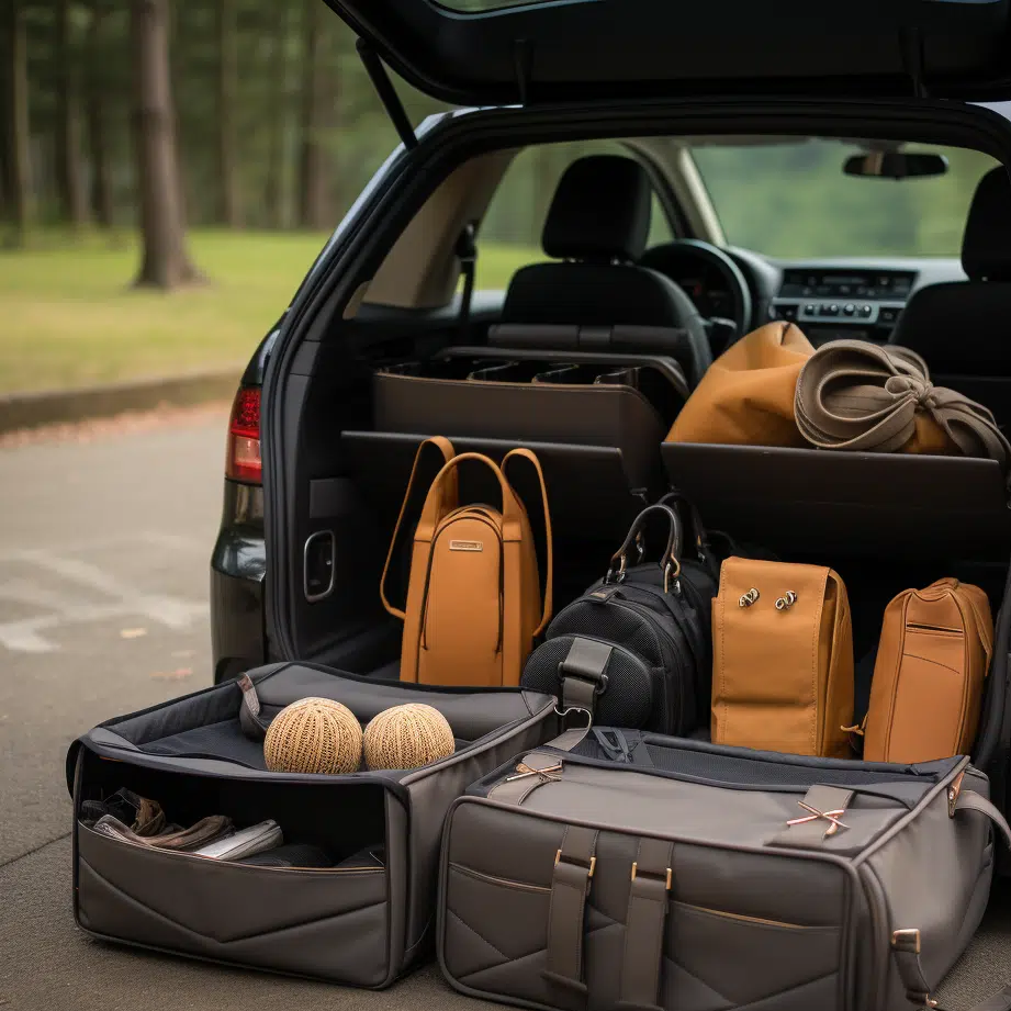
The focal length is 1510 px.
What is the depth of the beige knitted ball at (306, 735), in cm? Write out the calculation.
Edge pixels: (264, 737), (362, 736)
True size: about 18.6 cm
Size in pixels = sqrt((362 - 264)^2 + (737 - 736)^2) = 98 px
Distance = focal length * true size / size in pixels = 1510 * 18.6 / 98 = 286.6 cm
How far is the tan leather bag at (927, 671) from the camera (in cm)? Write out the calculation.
Edge pixels: (948, 578), (914, 763)
True size: about 37.3 cm
Size in pixels = sqrt((948 - 914)^2 + (763 - 578)^2) = 188 px
Distance = focal length * true size / size in pixels = 1510 * 37.3 / 188 = 299.6 cm
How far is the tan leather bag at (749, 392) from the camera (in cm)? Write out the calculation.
Edge pixels: (667, 441), (804, 441)
True size: about 30.1 cm
Size in pixels = 804 - 667 = 137 px
Distance = focal length * true size / size in pixels = 1510 * 30.1 / 137 = 331.8 cm
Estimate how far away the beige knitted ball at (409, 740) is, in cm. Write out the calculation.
Edge pixels: (362, 736), (454, 737)
True size: about 17.5 cm
Size in pixels = sqrt((454 - 362)^2 + (737 - 736)^2) = 92 px
Distance = focal length * true size / size in pixels = 1510 * 17.5 / 92 = 287.2 cm
